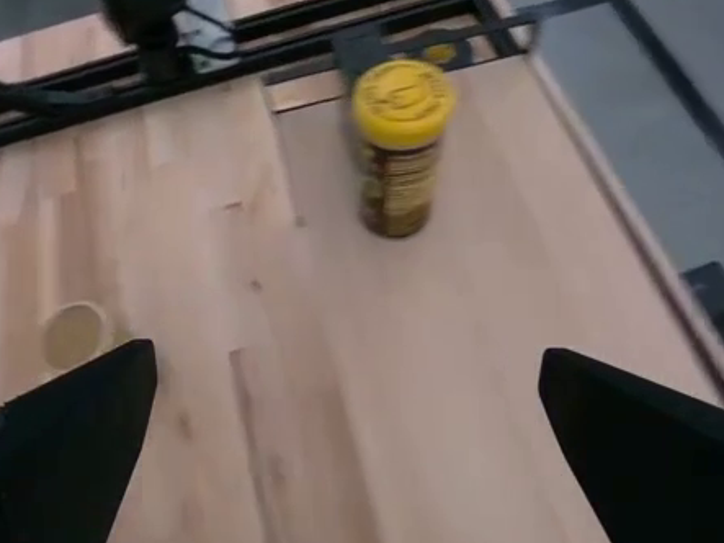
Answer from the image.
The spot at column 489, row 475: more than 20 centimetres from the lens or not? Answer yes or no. yes
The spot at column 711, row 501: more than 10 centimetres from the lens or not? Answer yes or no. no
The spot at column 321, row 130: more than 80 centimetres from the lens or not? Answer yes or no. no
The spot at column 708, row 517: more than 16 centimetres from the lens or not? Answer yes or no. no
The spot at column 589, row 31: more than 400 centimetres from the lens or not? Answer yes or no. no
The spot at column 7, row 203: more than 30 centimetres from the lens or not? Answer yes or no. yes
